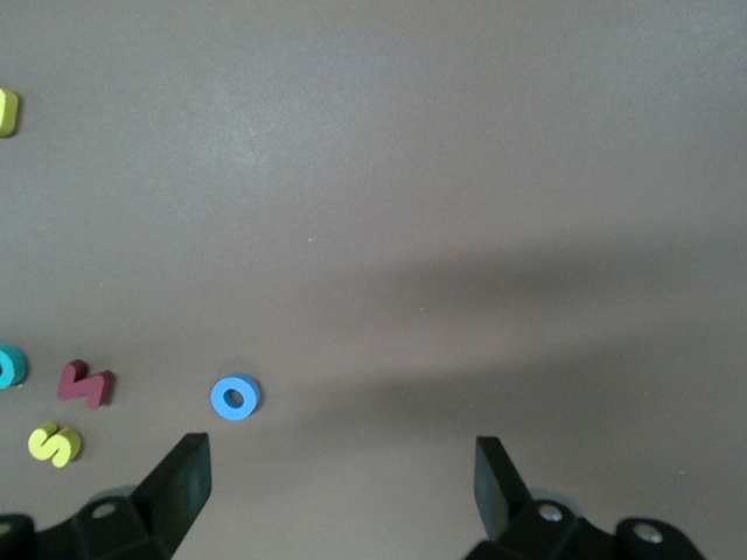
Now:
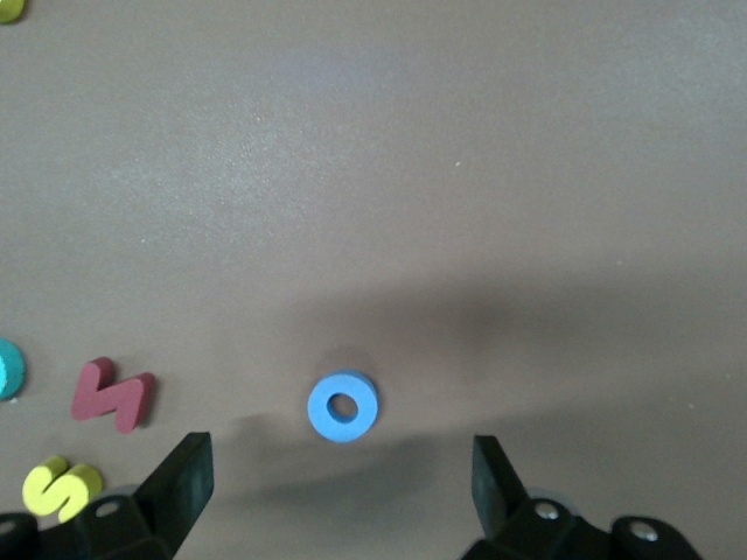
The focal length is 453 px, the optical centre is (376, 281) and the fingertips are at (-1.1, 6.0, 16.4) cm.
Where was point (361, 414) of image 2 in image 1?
[246, 403]
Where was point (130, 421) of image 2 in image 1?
[96, 402]
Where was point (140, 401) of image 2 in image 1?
[102, 390]
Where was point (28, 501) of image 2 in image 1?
[32, 450]
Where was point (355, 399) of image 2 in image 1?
[242, 393]
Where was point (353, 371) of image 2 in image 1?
[241, 375]
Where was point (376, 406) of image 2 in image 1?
[256, 398]
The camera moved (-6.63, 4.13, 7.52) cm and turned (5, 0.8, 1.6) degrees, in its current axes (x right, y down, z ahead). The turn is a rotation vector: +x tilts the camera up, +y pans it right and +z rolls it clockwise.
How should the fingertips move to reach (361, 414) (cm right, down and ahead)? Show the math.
Match in image 1: (246, 403)
Lens distortion: small
Without the rotation = (246, 403) rotated by (-5, -0.8, -1.6) degrees = (239, 451)
Disparity in x = 239 - 361 = -122 px
Pixels from centre = 239 - 376 = -137 px
Depth = (focal length * move right - pixels from centre * move ahead) / disparity = (453 * (-6.63) - (-137) * 7.52) / (-122) = (-3003.39 - (-1030.24)) / (-122) = -1973.15 / (-122) = 16.2 cm
Right of the camera = (x - centre x) * depth / focal length = (361 - 376) * 16.2 / 453 = -0.5 cm
Down from the camera = (y - centre y) * depth / focal length = (414 - 281) * 16.2 / 453 = 4.8 cm
From the fingertips = (right, down, depth) - fingertips = (-0.5, 4.8, 16.2) - (-1.1, 6.0, 16.4) = (0.6, -1.2, -0.2) cm
Between the fingers? maybe
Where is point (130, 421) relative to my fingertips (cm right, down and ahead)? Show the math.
Match in image 1: (96, 402)
Lens distortion: small
Without the rotation = (96, 402) rotated by (-5, -0.8, -1.6) degrees = (83, 455)
Disparity in x = 83 - 130 = -47 px
Pixels from centre = 83 - 376 = -293 px
Depth = (focal length * move right - pixels from centre * move ahead) / disparity = (453 * (-6.63) - (-293) * 7.52) / (-47) = (-3003.39 - (-2203.36)) / (-47) = -800.03 / (-47) = 17.0 cm
Right of the camera = (x - centre x) * depth / focal length = (130 - 376) * 17.0 / 453 = -9.2 cm
Down from the camera = (y - centre y) * depth / focal length = (421 - 281) * 17.0 / 453 = 5.3 cm
From the fingertips = (right, down, depth) - fingertips = (-9.2, 5.3, 17.0) - (-1.1, 6.0, 16.4) = (-8.1, -0.7, 0.6) cm
Between the fingers? no
